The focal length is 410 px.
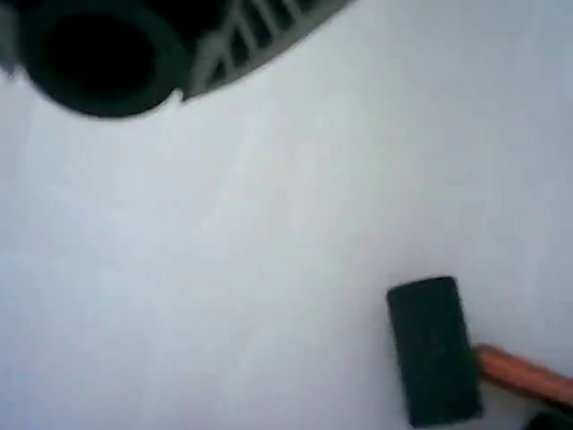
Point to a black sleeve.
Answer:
(98, 55)

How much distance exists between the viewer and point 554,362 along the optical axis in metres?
0.264

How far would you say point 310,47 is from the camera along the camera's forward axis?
0.714 ft
